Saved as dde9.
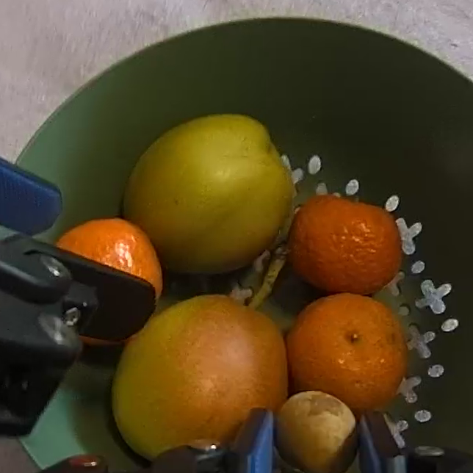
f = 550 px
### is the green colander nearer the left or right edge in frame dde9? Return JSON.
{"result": "right"}

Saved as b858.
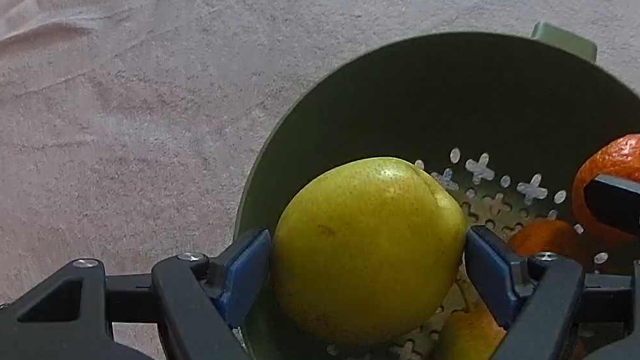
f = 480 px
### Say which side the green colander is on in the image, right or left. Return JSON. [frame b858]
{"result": "right"}

